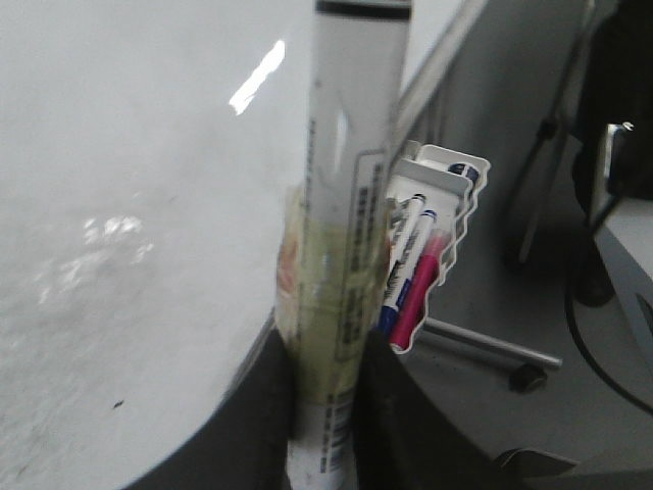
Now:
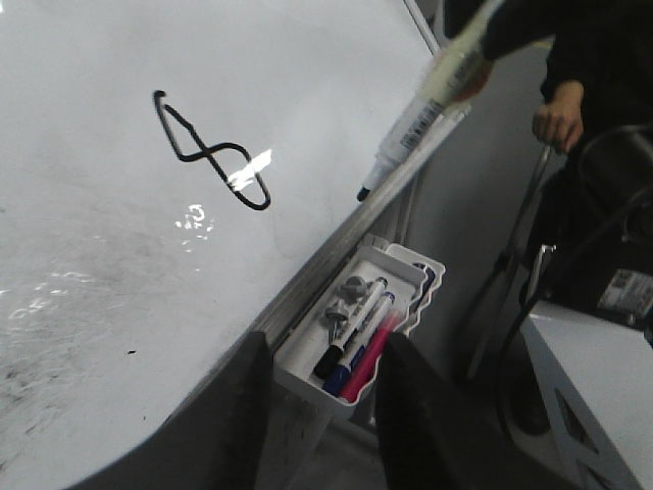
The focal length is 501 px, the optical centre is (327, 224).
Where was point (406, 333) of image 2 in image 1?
[453, 252]
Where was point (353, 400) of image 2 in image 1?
[406, 346]
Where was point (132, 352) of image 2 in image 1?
[118, 405]
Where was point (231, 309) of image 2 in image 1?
[238, 310]
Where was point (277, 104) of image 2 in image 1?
[249, 18]
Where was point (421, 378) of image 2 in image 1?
on the gripper
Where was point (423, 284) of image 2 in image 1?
[468, 193]
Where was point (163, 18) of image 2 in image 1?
out of view
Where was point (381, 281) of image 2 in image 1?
[418, 198]
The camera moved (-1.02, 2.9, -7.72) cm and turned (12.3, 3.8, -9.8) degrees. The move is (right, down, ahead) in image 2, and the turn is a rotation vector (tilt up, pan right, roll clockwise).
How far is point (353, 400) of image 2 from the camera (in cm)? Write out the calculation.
Match in image 1: (406, 346)
Lens distortion: small
Without the rotation = (406, 346) rotated by (-12.3, -3.8, 9.8) degrees = (344, 476)
Shift in y = 476 - 400 = 76 px
Pixels from centre = 476 - 224 = 252 px
Depth = (focal length * move down - pixels from centre * move ahead) / shift = (501 * 2.9 - 252 * (-7.72)) / 76 = (1452.9 - (-1945.44)) / 76 = 3398.34 / 76 = 44.7 cm
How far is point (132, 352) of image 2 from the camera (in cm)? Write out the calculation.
Match in image 1: (118, 405)
Lens distortion: small
Without the rotation = (118, 405) rotated by (-12.3, -3.8, 9.8) degrees = (11, 499)
Shift in y = 499 - 352 = 147 px
Pixels from centre = 499 - 224 = 275 px
Depth = (focal length * move down - pixels from centre * move ahead) / shift = (501 * 2.9 - 275 * (-7.72)) / 147 = (1452.9 - (-2123)) / 147 = 3575.9 / 147 = 24.3 cm
